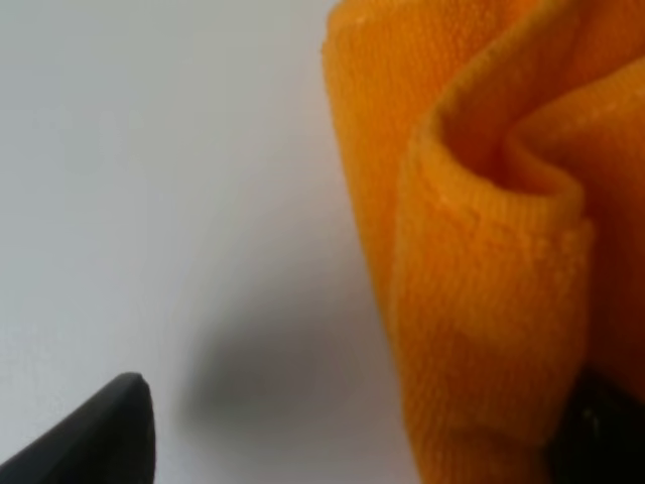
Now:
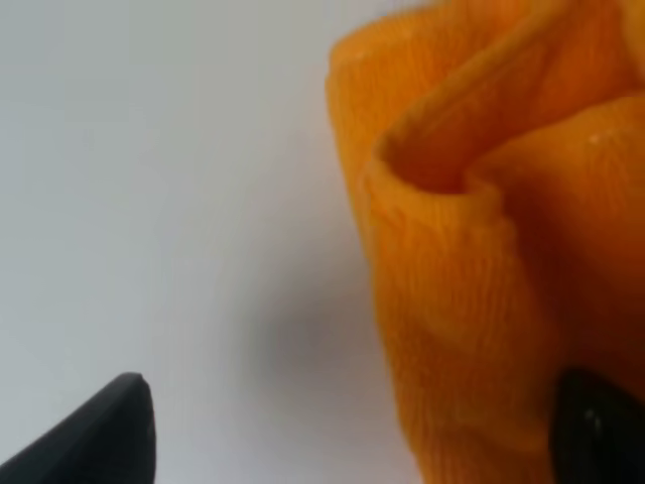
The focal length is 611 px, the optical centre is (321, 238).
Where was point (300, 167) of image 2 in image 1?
[291, 145]
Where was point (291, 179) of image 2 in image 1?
[281, 158]
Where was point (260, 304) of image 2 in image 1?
[245, 295]
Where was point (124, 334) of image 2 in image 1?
[93, 326]
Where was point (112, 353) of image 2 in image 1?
[79, 347]
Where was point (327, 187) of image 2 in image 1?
[320, 166]
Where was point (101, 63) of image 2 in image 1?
[71, 25]
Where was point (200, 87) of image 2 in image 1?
[181, 53]
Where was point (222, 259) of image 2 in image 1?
[203, 245]
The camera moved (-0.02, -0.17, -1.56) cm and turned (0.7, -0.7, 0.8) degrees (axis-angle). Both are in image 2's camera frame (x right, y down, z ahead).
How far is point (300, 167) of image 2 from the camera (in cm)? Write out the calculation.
Match in image 1: (291, 145)
Lens distortion: small
Without the rotation = (291, 145) rotated by (-0.7, 0.7, -0.8) degrees = (297, 153)
Shift in y = 153 - 167 = -14 px
Pixels from centre = 153 - 238 = -85 px
Depth = (focal length * move down - pixels from centre * move ahead) / shift = (611 * (-0.17) - (-85) * (-1.56)) / (-14) = (-103.87 - 132.6) / (-14) = -236.47 / (-14) = 16.9 cm
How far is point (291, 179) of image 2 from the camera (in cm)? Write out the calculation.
Match in image 1: (281, 158)
Lens distortion: small
Without the rotation = (281, 158) rotated by (-0.7, 0.7, -0.8) degrees = (287, 166)
Shift in y = 166 - 179 = -13 px
Pixels from centre = 166 - 238 = -72 px
Depth = (focal length * move down - pixels from centre * move ahead) / shift = (611 * (-0.17) - (-72) * (-1.56)) / (-13) = (-103.87 - 112.32) / (-13) = -216.19 / (-13) = 16.6 cm
